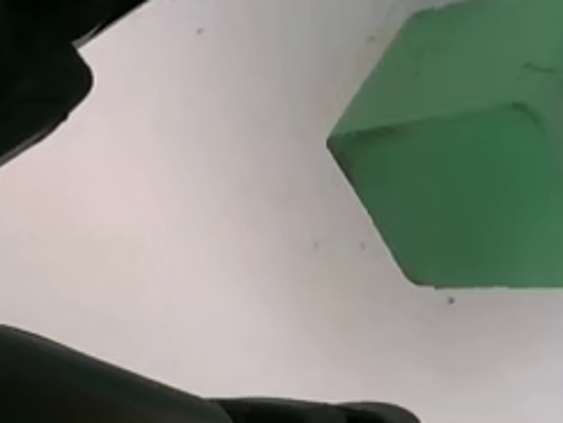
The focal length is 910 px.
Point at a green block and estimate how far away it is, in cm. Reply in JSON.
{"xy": [502, 134], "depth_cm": 17.2}
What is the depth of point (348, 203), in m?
0.29
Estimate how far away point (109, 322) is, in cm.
44.7
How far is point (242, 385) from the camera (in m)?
0.41
